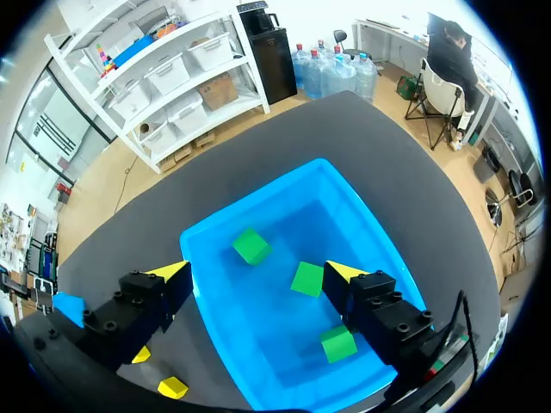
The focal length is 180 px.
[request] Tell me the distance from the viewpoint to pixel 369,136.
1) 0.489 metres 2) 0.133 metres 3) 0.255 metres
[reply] 3
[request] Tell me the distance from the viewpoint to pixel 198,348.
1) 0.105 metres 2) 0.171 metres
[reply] 2
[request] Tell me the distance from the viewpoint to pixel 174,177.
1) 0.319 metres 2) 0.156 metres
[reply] 1
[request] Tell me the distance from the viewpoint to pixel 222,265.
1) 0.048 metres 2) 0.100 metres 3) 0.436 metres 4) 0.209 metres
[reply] 4
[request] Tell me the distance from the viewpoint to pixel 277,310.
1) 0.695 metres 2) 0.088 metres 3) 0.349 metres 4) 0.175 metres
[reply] 4
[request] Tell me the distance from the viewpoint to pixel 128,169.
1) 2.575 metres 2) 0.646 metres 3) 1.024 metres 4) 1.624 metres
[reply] 4
